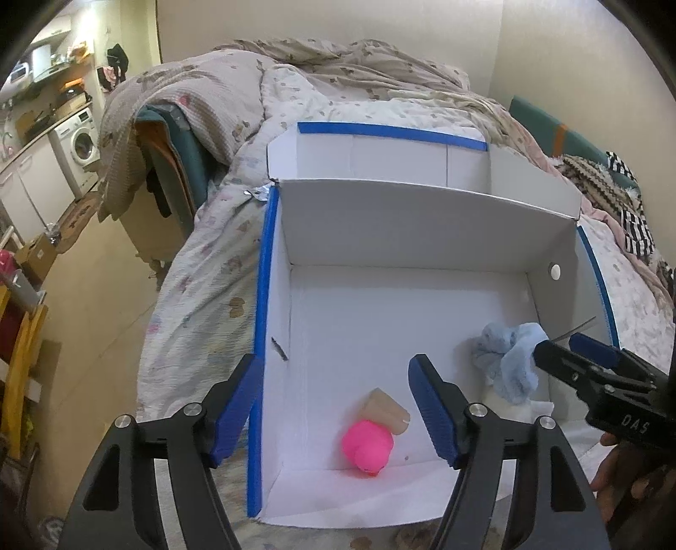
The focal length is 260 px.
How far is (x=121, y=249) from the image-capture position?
1.02m

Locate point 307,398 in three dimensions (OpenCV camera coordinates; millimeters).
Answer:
(-26, 104, 229)

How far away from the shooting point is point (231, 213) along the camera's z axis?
38.6cm

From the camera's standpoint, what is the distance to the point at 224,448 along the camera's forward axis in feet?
0.22

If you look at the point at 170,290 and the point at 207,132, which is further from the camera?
the point at 207,132

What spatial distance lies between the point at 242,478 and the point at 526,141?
48.29 inches

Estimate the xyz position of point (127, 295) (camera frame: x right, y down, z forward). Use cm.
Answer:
(-89.3, 3.0, 86.1)

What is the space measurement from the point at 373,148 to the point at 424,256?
0.695ft

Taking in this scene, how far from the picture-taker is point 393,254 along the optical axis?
27.0 centimetres

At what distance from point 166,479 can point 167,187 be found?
1.547 ft

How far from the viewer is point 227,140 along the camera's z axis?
408 mm

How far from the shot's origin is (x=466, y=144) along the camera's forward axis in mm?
365

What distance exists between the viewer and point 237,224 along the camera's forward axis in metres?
0.38

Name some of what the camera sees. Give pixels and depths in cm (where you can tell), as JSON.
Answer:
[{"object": "pink soft toy", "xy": [367, 446], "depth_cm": 18.3}, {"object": "tan block", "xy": [386, 408], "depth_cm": 20.7}, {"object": "washing machine", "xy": [80, 144]}]

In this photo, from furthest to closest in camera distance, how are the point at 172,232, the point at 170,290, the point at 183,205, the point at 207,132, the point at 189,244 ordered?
the point at 172,232 > the point at 183,205 > the point at 207,132 > the point at 189,244 > the point at 170,290

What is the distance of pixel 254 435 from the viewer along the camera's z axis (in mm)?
115

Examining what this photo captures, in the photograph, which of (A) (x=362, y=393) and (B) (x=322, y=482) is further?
(A) (x=362, y=393)

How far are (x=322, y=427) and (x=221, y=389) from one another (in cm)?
16.4
